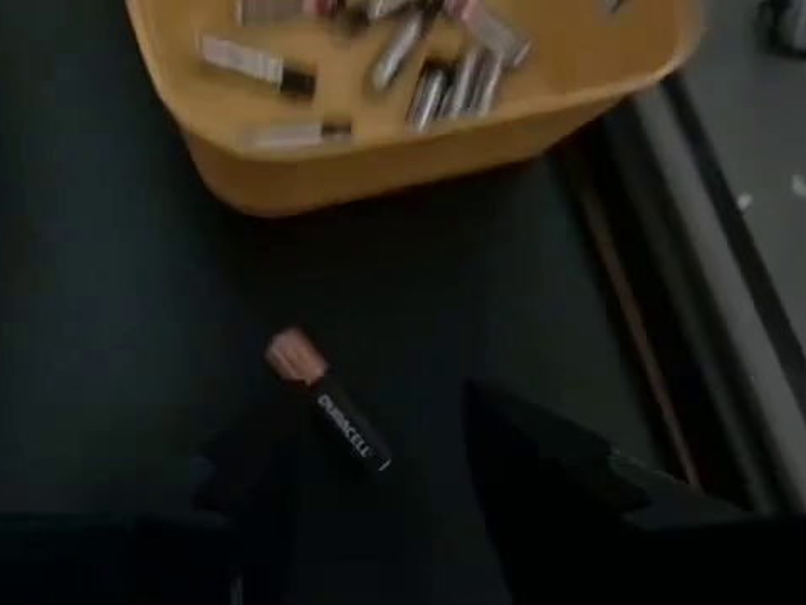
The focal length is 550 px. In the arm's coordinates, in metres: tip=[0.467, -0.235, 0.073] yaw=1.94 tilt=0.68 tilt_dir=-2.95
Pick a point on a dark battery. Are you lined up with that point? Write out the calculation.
Dark battery: pixel (329, 405)
Going straight down, the gripper lands at: (331, 429)
Gap right in the picture ≈ -0.002 m
Gap up in the picture ≈ 0.007 m
Picture right, in the arm's axes = (cos(yaw), sin(yaw)) = (cos(1.94), sin(1.94)) = (-0.361, 0.933)
Picture up, in the arm's axes = (-sin(yaw), cos(yaw)) = (-0.933, -0.361)
Move = gap right × picture right + gap up × picture up = -0.002 × (-0.361, 0.933) + 0.007 × (-0.933, -0.361) = (-0.006, -0.004) m
Goal = tip + move = (0.467, -0.235) + (-0.006, -0.004) = (0.461, -0.239) m
Length of the move = √((-0.006)² + (-0.004)²) = 0.007 m
Lined up (within 0.02 m)? 0.007 < 0.02, so yes
